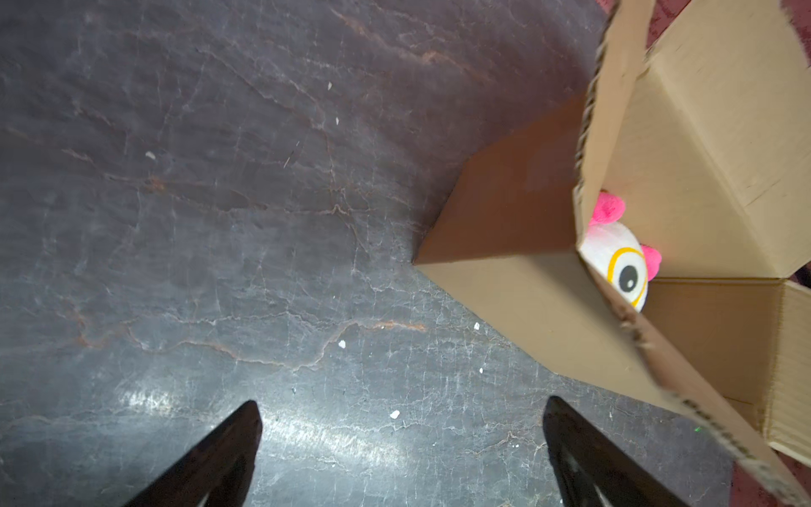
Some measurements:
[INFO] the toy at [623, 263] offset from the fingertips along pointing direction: 15.2 centimeters
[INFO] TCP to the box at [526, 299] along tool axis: 9.9 centimeters
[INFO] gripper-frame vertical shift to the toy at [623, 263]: down by 3.2 centimeters
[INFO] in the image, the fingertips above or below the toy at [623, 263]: below
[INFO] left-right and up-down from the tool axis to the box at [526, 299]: right by 8.7 centimeters, down by 2.8 centimeters
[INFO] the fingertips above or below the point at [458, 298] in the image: below
